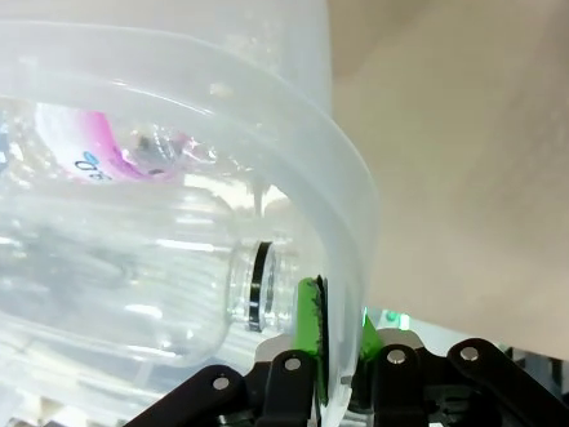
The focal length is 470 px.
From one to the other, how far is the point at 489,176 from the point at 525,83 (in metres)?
0.071

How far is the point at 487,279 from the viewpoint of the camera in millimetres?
351

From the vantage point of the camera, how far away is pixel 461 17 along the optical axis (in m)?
0.222

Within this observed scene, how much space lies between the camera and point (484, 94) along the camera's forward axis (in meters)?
0.249

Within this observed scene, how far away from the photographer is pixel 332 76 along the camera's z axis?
0.265 m

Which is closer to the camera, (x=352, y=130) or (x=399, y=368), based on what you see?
(x=399, y=368)

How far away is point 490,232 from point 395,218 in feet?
0.237

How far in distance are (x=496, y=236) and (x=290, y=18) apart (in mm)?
212

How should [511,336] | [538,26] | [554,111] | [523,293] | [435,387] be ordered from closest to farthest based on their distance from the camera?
[435,387], [538,26], [554,111], [523,293], [511,336]

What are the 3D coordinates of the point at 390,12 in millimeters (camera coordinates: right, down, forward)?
(55, -108, 230)

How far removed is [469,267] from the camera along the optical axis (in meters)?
0.347

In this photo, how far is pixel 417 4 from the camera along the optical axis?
0.224 m

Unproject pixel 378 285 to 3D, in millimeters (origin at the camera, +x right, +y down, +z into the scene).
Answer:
(78, 61, 383)

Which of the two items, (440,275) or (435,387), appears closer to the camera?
(435,387)

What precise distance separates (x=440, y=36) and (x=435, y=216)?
13.3 centimetres

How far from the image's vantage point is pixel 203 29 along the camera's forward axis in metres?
0.246

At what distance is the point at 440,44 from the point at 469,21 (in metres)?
0.021

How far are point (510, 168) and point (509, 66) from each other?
0.241ft

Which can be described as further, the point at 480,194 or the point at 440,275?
the point at 440,275

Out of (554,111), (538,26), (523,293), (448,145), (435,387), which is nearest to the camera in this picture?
(435,387)

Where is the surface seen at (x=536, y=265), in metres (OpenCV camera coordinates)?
(0.196, 0.042, 0.330)

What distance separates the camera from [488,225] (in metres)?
0.314

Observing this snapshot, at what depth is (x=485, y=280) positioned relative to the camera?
353 millimetres
